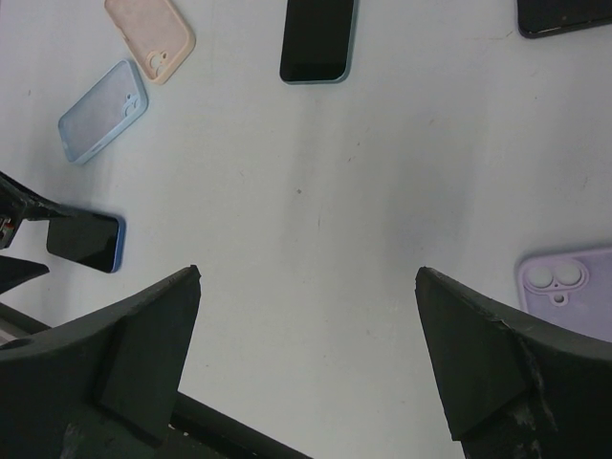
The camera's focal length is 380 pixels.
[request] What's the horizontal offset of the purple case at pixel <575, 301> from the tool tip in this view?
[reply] right: 19.2 centimetres
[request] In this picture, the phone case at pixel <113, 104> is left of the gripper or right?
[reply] left
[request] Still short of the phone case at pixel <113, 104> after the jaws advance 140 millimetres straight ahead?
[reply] yes
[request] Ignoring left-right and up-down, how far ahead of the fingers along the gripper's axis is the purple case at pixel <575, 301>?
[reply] 4.7 centimetres
